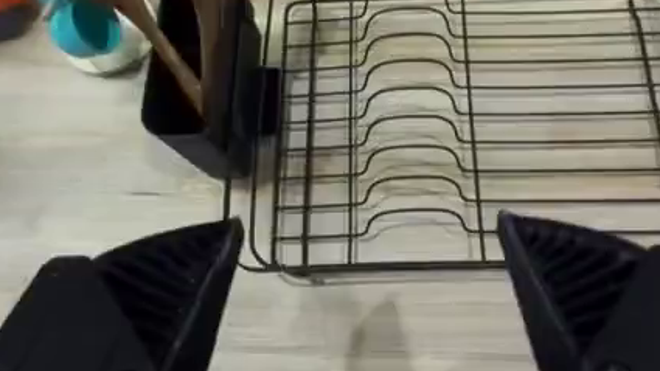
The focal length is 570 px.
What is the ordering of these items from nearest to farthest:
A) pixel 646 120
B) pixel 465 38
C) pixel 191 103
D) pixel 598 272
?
pixel 598 272
pixel 191 103
pixel 646 120
pixel 465 38

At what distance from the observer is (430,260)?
471mm

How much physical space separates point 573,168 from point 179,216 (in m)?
0.348

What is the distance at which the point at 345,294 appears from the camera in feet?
1.544

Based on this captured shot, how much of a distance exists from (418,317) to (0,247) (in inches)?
14.66

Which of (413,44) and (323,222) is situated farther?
(413,44)

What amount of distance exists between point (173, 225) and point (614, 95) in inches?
16.25

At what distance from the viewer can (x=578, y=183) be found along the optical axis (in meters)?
0.477

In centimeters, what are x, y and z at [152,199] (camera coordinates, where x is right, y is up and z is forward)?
(-15.8, -1.2, 52.1)

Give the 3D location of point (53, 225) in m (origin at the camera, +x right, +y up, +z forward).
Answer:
(-0.246, -0.036, 0.523)

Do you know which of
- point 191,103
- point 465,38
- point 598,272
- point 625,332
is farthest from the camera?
point 465,38

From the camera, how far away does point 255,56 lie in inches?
19.73

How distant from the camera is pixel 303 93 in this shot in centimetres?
53.6

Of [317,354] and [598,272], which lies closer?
[598,272]

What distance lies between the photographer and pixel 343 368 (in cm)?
45.1

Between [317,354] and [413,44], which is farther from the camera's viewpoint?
[413,44]

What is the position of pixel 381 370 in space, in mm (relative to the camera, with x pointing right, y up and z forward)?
(41, -145, 447)

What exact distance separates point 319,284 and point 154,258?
0.322 meters

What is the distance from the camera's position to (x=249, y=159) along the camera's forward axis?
47.4 cm

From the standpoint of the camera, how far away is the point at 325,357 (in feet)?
1.495

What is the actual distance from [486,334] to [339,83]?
261 mm

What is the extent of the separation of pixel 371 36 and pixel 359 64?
1.36 inches

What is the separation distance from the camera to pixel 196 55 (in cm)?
47.0
